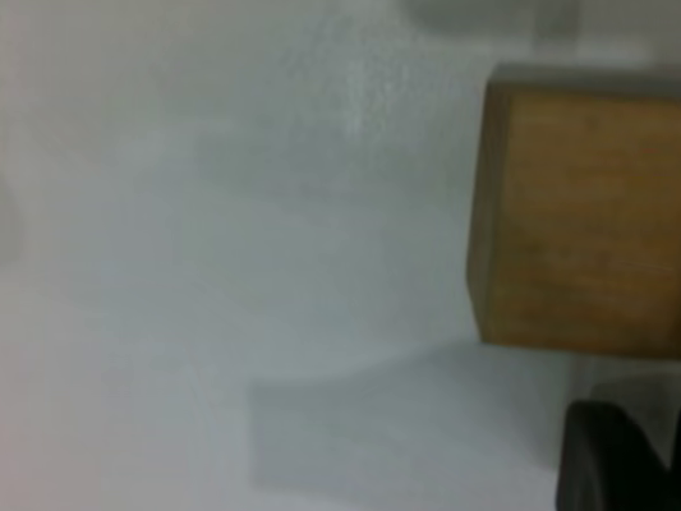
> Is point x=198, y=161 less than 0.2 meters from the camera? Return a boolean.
true
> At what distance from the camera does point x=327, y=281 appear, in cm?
Roughly 13.4 centimeters from the viewpoint.
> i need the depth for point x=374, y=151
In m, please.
Depth: 0.128 meters.
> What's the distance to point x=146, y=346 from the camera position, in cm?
That's 14.0 centimeters.
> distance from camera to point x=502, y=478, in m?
About 0.142 meters.
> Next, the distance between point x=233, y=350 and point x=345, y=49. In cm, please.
5.6 centimeters or so.
